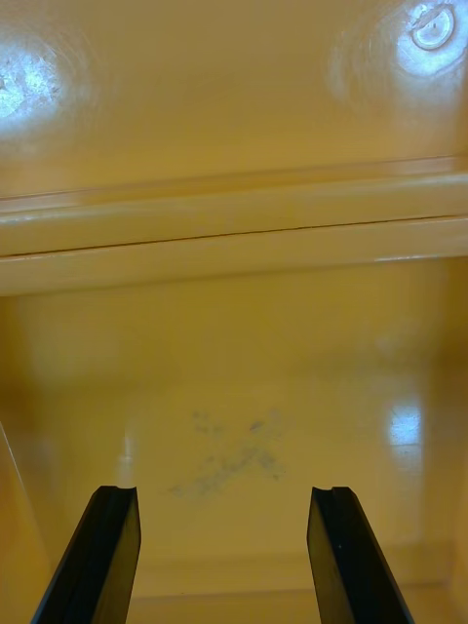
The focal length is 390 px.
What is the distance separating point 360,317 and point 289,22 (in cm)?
15.0

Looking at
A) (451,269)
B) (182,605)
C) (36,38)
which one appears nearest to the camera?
(36,38)

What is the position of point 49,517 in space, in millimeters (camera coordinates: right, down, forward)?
(-125, 145, 269)

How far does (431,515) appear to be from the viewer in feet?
0.880

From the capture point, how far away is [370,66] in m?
0.178

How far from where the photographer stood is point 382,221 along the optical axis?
0.452ft

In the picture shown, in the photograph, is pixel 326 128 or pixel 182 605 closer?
pixel 326 128

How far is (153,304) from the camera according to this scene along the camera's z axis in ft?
0.709

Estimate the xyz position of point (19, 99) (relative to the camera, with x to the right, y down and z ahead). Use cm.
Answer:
(-9.9, -10.1, 18.1)

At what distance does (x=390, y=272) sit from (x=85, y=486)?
0.779 ft

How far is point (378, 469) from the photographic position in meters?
0.255

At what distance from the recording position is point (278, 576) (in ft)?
0.942

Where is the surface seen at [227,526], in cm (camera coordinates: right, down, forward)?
(0.1, 15.3, 27.1)

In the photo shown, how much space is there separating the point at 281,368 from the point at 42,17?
0.689ft

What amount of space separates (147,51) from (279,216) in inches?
4.30

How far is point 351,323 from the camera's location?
22.0cm

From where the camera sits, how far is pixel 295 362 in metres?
0.228

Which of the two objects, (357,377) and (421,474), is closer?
(357,377)

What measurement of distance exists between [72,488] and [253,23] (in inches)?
11.45

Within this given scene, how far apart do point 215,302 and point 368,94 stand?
0.128 metres

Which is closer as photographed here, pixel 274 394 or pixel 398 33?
pixel 398 33

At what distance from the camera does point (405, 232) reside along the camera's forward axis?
0.453 ft

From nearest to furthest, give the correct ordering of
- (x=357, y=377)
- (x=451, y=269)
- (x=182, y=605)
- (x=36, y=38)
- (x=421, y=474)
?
(x=36, y=38)
(x=451, y=269)
(x=357, y=377)
(x=421, y=474)
(x=182, y=605)
